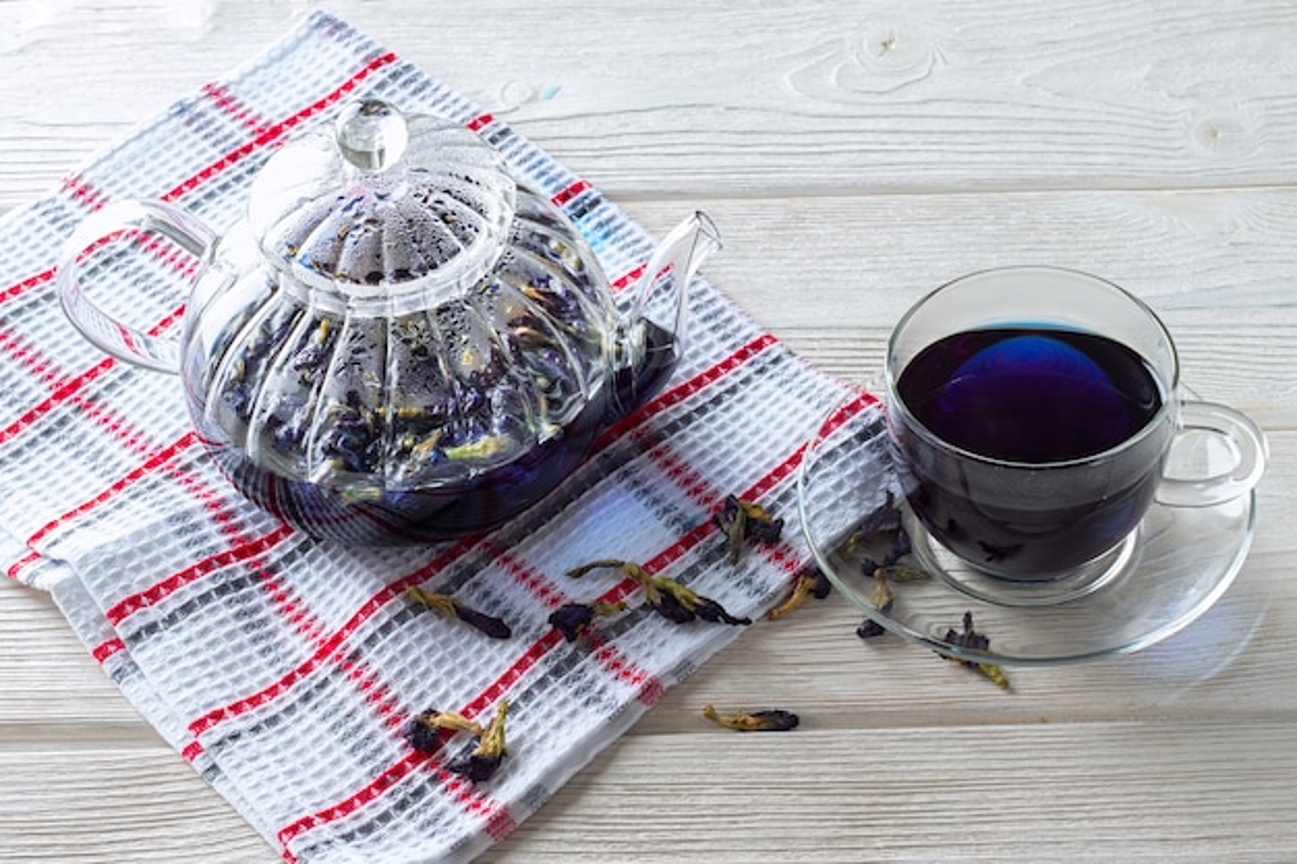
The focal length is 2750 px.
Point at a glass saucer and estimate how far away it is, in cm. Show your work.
Position in the image: (1010, 608)
Edge pixels: (802, 521), (1208, 603)
Apparent size = sqrt((1208 - 802)^2 + (603 - 521)^2) = 414 px
Physical size ≈ 12.7 cm
Distance from the camera = focal length * physical size / apparent size = 2750 * 12.7 / 414 = 84.4 cm
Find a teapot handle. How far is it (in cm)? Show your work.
Position in the image: (96, 315)
Edge pixels: (110, 353), (141, 202)
Apparent size = sqrt((141 - 110)^2 + (353 - 202)^2) = 154 px
Physical size ≈ 4.8 cm
Distance from the camera = focal length * physical size / apparent size = 2750 * 4.8 / 154 = 85.7 cm
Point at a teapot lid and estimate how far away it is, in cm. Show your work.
Position in the image: (384, 210)
Edge pixels: (247, 212), (512, 206)
Apparent size = sqrt((512 - 247)^2 + (212 - 206)^2) = 265 px
Physical size ≈ 8.0 cm
Distance from the camera = focal length * physical size / apparent size = 2750 * 8.0 / 265 = 83.0 cm
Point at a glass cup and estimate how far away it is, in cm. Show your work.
Position in the image: (1049, 425)
Edge pixels: (887, 384), (1256, 479)
Apparent size = sqrt((1256 - 887)^2 + (479 - 384)^2) = 381 px
Physical size ≈ 11.5 cm
Distance from the camera = focal length * physical size / apparent size = 2750 * 11.5 / 381 = 83.0 cm
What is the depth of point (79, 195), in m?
0.994
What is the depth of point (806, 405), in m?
0.917
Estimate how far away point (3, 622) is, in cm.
86.5
